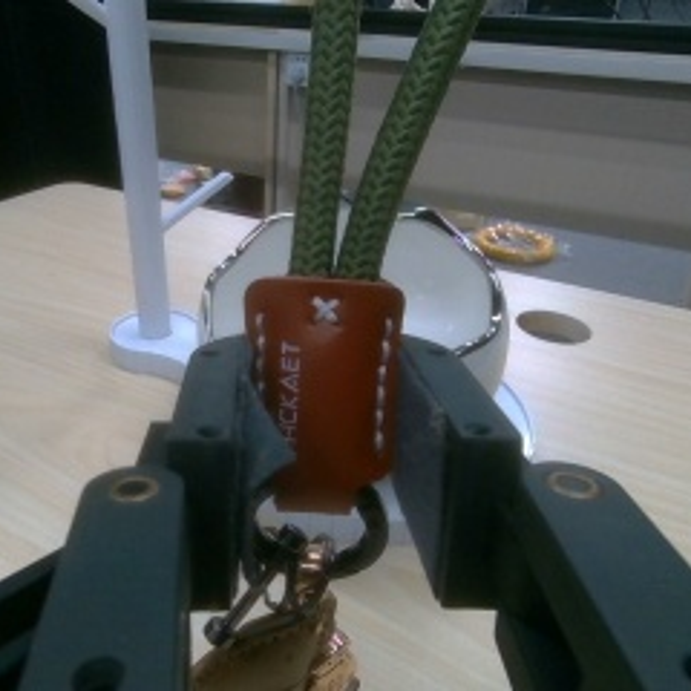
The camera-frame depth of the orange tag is 0.076m.
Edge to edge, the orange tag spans 0.019m.
